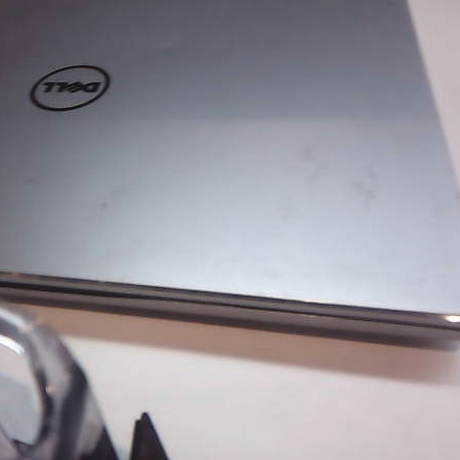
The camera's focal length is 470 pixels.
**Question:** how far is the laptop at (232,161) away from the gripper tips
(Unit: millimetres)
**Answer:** 117 millimetres

